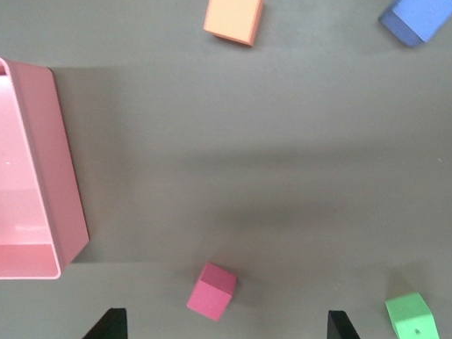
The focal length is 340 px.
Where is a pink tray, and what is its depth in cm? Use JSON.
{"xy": [25, 222], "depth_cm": 60.3}
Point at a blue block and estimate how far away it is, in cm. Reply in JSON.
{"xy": [426, 3], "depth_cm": 40.8}
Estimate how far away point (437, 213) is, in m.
0.548
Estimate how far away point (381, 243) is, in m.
0.571
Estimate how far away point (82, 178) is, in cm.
57.7
